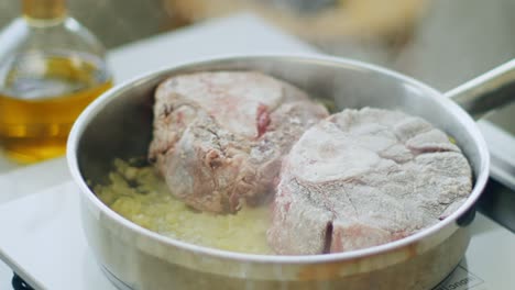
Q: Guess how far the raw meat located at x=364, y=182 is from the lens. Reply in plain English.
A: Maybe 0.705 meters.
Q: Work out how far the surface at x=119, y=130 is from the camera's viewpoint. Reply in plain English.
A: It's roughly 0.819 meters from the lens.
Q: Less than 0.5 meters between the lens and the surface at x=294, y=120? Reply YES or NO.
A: NO
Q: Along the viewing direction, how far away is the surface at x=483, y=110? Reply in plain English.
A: Somewhere near 0.810 meters.
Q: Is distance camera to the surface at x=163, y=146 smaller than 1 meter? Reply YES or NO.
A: YES
